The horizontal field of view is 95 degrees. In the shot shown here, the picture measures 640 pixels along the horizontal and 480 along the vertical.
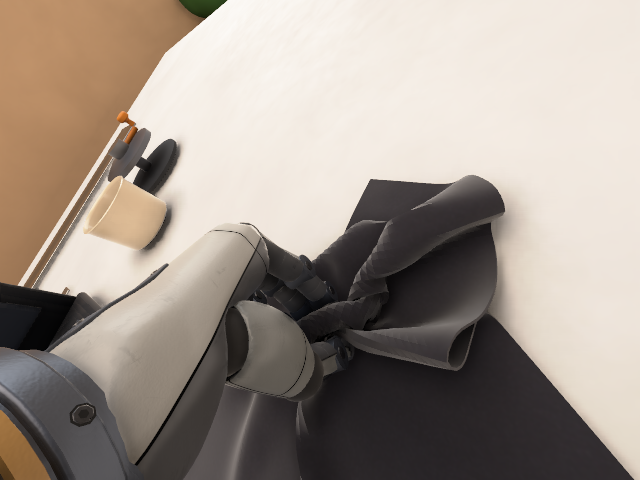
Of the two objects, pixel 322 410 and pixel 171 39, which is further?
pixel 171 39

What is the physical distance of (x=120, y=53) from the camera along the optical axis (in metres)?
1.376

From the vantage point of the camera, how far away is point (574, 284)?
0.141 m

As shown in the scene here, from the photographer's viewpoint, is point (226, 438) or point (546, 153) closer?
point (546, 153)

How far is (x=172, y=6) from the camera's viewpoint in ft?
5.002

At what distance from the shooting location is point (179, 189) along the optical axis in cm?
49.8

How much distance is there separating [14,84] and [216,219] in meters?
1.412

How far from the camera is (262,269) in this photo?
0.125 m

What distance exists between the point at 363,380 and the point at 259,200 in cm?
22.6

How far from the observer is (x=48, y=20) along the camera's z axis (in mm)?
1188

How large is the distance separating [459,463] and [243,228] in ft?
0.486

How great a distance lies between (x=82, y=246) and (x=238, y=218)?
0.612 metres

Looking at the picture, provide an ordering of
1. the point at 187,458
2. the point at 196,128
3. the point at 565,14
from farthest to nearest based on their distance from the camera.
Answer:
the point at 196,128, the point at 565,14, the point at 187,458

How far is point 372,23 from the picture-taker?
356mm

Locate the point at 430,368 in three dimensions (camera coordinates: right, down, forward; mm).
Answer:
(61, 70, 161)

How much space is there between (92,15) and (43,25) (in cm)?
20.0

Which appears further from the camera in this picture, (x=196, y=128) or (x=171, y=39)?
(x=171, y=39)

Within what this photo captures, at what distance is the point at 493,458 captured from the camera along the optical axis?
0.430 feet

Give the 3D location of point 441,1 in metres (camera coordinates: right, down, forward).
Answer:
(0.122, -0.239, 0.295)

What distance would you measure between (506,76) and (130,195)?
461mm

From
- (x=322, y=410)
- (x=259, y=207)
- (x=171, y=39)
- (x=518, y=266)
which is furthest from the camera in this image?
(x=171, y=39)

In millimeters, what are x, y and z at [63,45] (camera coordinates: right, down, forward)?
(-1072, -813, 1227)

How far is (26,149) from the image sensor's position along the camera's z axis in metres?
1.171
